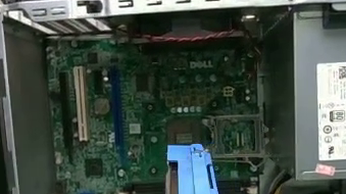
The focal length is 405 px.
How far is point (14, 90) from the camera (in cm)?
34.4
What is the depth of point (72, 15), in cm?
31.1
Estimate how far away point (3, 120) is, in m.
0.33
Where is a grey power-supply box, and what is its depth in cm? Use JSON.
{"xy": [344, 103], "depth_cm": 32.1}
